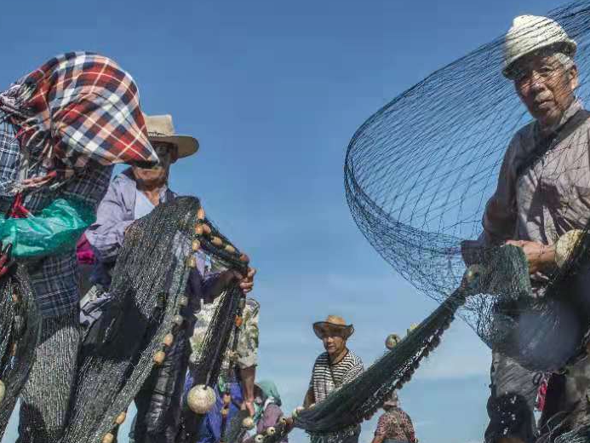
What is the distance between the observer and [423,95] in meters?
3.60

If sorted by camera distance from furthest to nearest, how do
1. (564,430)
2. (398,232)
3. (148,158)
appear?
(148,158)
(398,232)
(564,430)

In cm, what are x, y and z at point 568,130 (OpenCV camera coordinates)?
(126, -42, 466)

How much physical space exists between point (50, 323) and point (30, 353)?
71 cm

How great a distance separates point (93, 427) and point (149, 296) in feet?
2.46

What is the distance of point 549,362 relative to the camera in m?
3.79

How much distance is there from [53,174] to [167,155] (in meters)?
2.54

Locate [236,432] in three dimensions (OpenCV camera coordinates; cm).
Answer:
(-45, 167, 841)

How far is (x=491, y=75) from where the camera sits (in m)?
3.69

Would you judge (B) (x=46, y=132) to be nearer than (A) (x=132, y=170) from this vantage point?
Yes

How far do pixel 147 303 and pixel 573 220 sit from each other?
2.33 metres

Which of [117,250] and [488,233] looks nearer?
[488,233]

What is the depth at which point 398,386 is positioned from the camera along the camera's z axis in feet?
14.0

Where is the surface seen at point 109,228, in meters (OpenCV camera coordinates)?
(-1.11, 0.04, 6.44)

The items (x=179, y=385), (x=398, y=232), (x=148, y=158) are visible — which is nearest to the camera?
(x=398, y=232)

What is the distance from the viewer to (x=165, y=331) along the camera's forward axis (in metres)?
5.61

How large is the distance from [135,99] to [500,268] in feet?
7.08

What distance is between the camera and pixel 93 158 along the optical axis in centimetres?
498

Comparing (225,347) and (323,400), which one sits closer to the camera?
(323,400)

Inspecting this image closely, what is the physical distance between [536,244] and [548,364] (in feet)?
1.78

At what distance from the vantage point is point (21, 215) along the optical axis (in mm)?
5018

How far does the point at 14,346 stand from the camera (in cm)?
476

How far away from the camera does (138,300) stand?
18.5ft
